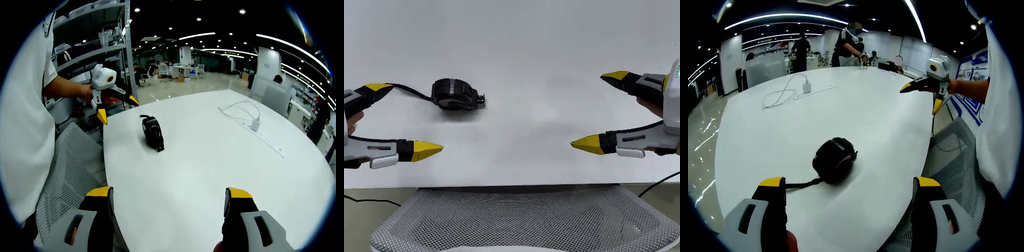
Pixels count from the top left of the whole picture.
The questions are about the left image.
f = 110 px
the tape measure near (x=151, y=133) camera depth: 0.333 m
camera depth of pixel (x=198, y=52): 4.453 m
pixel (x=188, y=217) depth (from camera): 0.182 m
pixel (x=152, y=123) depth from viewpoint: 0.339 m
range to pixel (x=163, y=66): 4.269 m
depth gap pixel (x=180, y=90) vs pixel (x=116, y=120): 2.585 m
